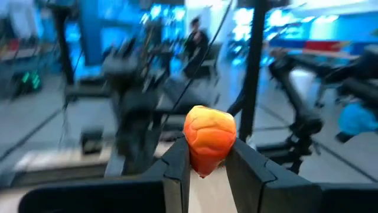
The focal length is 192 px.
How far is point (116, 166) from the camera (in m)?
0.597
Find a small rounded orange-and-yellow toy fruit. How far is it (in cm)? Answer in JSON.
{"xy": [208, 135], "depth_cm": 8.8}
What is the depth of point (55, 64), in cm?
473.3
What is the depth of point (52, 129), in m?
2.618
